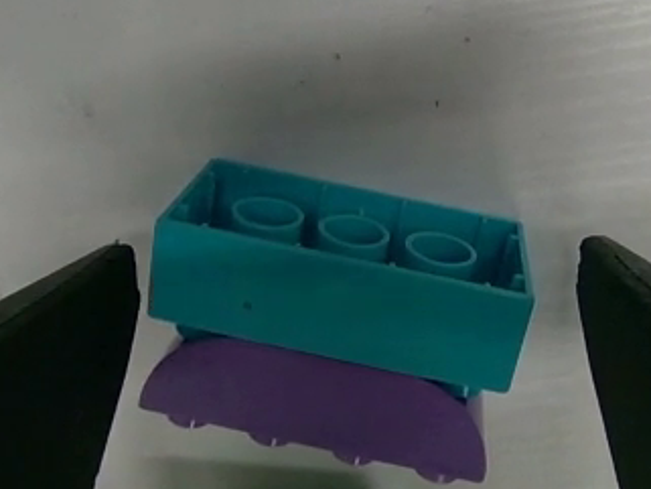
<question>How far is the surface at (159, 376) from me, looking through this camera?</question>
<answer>14.7cm</answer>
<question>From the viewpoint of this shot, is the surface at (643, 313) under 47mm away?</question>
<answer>nope</answer>
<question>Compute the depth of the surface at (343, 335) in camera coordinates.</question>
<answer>13.7cm</answer>
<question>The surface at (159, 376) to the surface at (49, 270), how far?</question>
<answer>4.7cm</answer>
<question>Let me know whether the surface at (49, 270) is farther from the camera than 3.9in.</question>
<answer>yep</answer>
